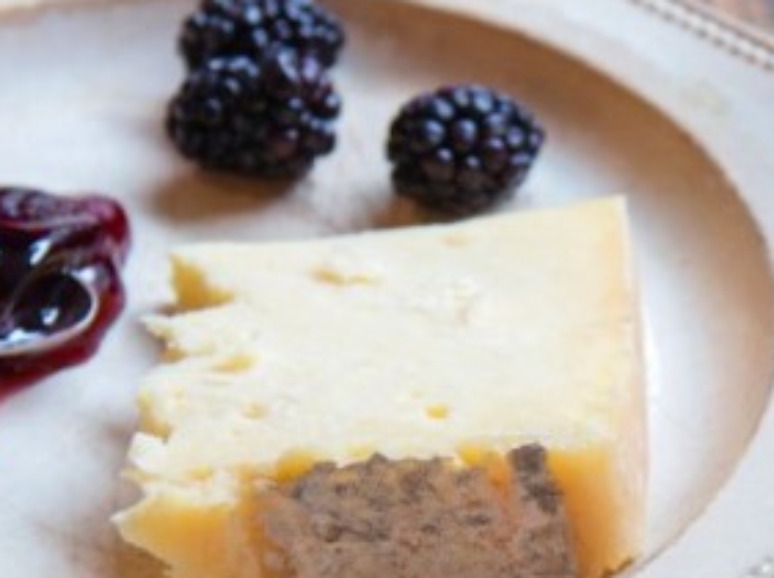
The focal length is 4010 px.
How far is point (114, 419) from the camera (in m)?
0.62
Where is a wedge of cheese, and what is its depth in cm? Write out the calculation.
Pixel: (395, 414)
Endpoints: (130, 463), (637, 364)
Apparent size = √((637 - 130)² + (463 - 364)²) = 517 px
Actual size ≈ 7.6 cm
Depth = focal length × actual size / apparent size = 4010 × 7.6 / 517 = 58.9 cm
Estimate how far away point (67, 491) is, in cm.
61.2
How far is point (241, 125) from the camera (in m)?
0.66
